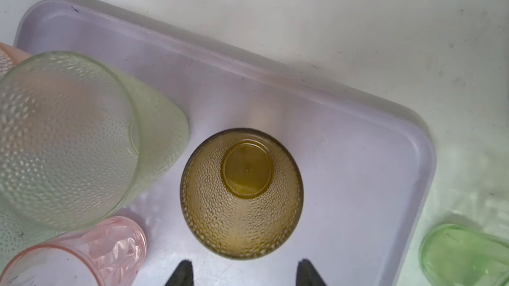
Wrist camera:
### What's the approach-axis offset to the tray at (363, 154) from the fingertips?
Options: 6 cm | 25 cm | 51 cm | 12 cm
12 cm

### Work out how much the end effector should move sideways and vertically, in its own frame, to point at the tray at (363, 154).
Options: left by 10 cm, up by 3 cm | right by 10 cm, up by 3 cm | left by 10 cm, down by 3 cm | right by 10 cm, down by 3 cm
right by 10 cm, down by 3 cm

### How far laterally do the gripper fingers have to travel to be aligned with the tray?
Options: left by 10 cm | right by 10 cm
right by 10 cm

